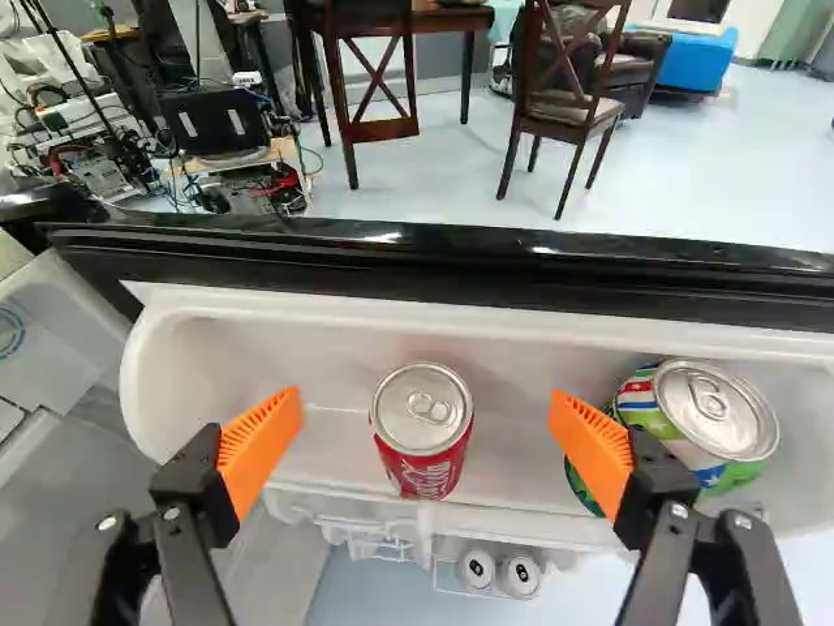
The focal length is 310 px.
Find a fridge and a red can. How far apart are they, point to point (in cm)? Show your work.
Fridge: at (232, 309), depth ≈ 16.1 cm
Red can: at (421, 410), depth ≈ 16.3 cm
Difference across the image ≈ 11.1 cm
Depth difference = 16.3 - 16.1 = 0.2 cm
Distance = sqrt(difference across the image^2 + depth difference^2) = sqrt(11.1^2 + 0.2^2) = 11.1 cm
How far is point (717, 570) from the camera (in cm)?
9.9
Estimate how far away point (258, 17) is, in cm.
189.3
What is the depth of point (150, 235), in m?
0.147
